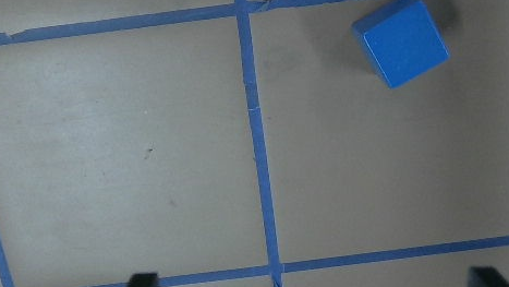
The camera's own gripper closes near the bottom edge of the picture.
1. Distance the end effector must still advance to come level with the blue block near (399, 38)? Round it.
Around 8 inches to go.
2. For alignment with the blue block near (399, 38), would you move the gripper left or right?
Right, that's it.
